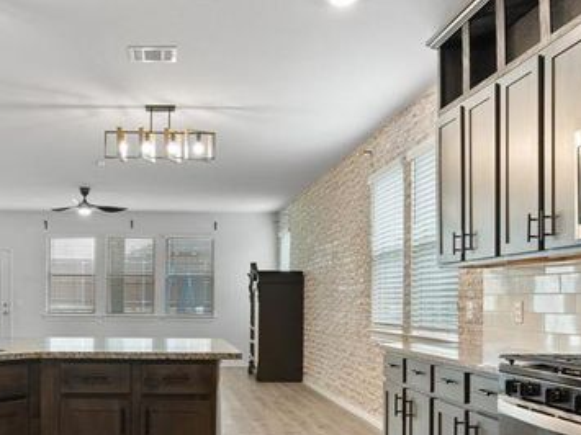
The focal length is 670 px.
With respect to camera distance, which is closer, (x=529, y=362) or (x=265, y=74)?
(x=529, y=362)

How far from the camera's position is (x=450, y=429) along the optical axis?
340 centimetres

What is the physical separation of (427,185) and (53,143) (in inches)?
136

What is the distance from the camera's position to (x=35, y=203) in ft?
33.2

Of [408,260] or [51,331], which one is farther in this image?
[51,331]

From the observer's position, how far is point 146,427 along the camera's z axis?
317 cm

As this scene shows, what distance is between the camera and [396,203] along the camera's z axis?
6.14 m

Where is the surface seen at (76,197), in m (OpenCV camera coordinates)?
(-3.22, -0.32, 9.72)

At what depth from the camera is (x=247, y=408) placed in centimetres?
728

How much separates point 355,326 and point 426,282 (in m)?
1.88

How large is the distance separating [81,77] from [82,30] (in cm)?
81

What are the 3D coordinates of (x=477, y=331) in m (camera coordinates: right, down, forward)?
(1.17, 0.76, 4.59)

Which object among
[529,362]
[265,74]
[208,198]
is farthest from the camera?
[208,198]

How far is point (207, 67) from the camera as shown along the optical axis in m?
4.50

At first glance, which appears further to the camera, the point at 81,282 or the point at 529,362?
the point at 81,282

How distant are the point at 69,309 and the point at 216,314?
8.50 feet

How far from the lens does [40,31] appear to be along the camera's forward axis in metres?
3.78

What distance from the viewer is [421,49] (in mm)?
4480

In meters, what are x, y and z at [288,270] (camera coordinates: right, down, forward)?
(-0.07, 0.84, 10.44)

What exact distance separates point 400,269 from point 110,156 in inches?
110

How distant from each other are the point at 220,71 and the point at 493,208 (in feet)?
6.49

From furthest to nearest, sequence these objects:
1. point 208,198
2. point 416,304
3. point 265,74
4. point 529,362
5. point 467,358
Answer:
point 208,198
point 416,304
point 265,74
point 467,358
point 529,362

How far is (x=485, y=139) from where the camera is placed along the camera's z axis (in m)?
3.77
